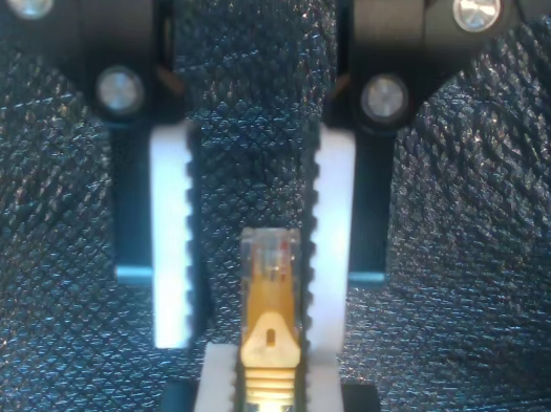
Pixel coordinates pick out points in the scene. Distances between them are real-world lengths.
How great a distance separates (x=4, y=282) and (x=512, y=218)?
351mm

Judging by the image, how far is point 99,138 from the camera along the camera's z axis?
0.44 metres

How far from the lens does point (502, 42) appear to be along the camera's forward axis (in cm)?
45.1

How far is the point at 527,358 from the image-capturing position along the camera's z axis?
43.7 cm

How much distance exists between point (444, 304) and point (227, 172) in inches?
6.91

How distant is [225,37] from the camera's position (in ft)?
1.46

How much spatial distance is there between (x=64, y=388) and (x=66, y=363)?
0.02 m

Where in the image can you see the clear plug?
(271, 276)

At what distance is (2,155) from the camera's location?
1.444ft

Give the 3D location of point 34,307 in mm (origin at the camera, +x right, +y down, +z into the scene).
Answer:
(-164, 69, 436)

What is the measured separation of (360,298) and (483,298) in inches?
3.33

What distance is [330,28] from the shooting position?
1.470 ft

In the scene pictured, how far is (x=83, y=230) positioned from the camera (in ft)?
1.44

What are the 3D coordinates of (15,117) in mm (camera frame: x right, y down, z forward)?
(-177, -60, 441)

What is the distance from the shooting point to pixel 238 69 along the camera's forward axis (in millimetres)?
444
